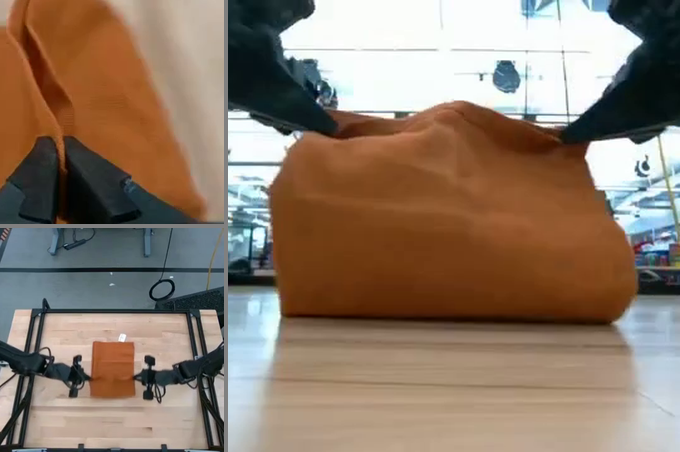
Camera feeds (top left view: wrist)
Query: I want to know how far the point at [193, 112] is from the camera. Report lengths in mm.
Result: 294 mm.
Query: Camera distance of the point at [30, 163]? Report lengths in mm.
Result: 84 mm.
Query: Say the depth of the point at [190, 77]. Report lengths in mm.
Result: 313 mm.
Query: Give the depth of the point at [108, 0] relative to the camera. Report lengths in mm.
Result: 355 mm.
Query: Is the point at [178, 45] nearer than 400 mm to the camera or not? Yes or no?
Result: Yes.
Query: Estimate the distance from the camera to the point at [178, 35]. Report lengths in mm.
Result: 340 mm.
